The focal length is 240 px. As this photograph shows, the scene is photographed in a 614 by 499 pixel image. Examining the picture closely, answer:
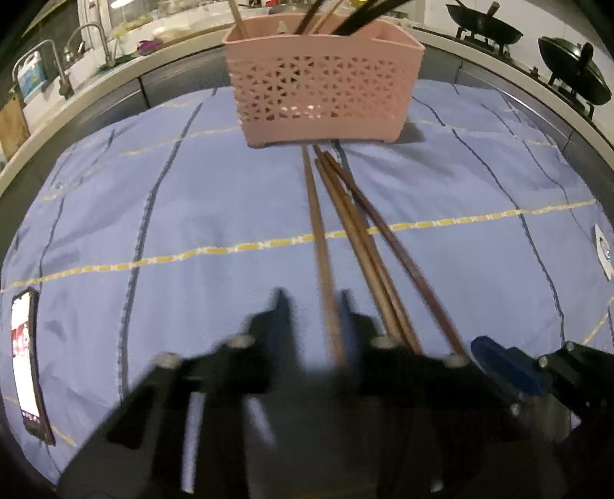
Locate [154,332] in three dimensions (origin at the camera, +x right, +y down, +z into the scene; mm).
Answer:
(-92, 53, 111)

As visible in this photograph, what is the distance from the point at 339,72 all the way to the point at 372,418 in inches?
8.98

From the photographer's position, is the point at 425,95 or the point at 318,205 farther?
the point at 425,95

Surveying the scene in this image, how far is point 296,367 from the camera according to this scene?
108mm

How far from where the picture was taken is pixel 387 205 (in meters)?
0.165

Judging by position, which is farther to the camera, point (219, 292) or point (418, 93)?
point (418, 93)

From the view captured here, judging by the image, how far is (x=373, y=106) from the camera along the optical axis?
0.577ft

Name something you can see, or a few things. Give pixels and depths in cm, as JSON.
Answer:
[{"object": "basket", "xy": [326, 88], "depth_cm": 16.1}]

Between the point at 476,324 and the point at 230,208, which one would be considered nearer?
the point at 476,324

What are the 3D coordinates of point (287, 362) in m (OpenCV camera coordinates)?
(-0.012, 0.061, 0.109)

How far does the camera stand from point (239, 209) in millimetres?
161

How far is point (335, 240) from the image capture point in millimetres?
148

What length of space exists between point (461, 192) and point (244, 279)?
188 mm

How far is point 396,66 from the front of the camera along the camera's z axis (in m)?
0.143

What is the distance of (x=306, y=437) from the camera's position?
8.8 cm

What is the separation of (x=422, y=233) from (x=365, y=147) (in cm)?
9.9

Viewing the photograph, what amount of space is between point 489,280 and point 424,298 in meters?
0.060

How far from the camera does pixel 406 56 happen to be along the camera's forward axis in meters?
0.134
